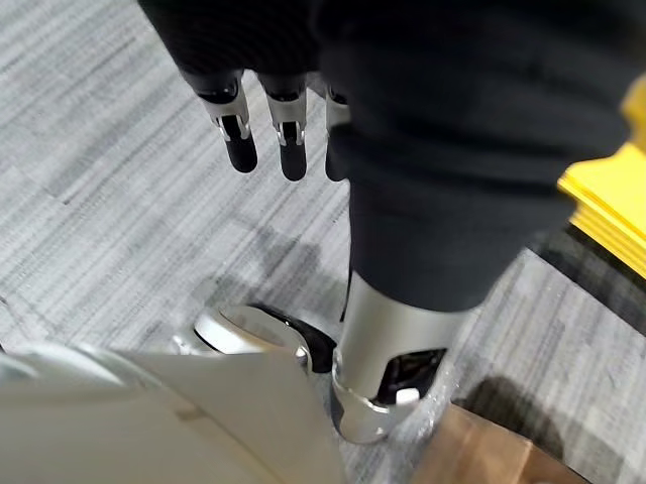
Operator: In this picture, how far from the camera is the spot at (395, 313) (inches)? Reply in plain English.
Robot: Close to 3.5 inches.
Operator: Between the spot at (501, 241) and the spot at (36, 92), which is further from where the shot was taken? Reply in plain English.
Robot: The more distant is the spot at (36, 92).
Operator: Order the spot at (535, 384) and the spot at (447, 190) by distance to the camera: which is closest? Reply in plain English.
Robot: Closer: the spot at (447, 190)
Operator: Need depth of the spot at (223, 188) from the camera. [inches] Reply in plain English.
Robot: Depth: 23.2 inches.
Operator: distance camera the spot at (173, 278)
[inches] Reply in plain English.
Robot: 21.2 inches or so.
